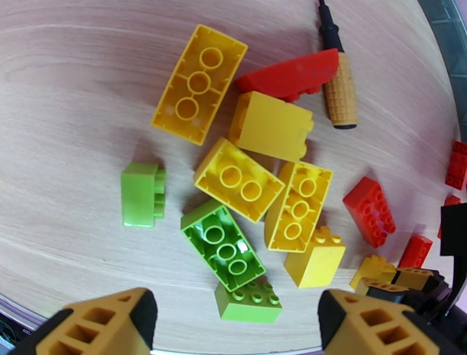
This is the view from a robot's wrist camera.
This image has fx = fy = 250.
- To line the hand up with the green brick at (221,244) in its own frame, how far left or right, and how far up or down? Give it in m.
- The alignment correction needed for the green brick at (221,244) in gripper coordinates is 0.011 m to the left and 0.024 m down.
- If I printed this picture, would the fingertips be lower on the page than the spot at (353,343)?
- No.
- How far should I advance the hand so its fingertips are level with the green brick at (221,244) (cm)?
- Depth-wise, along the approach, the green brick at (221,244) lies in front of the fingers by 6.3 cm.
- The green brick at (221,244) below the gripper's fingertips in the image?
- No.
